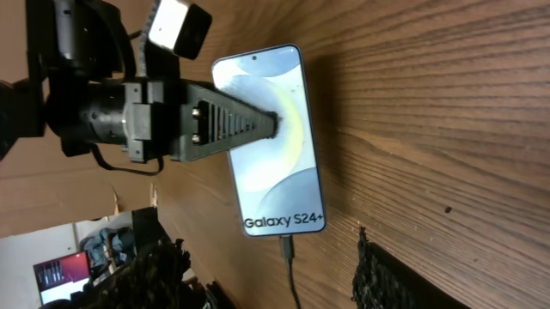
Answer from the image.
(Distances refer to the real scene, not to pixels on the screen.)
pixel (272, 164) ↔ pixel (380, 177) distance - 91 millimeters
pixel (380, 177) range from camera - 235 millimeters
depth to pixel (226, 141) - 230 millimeters
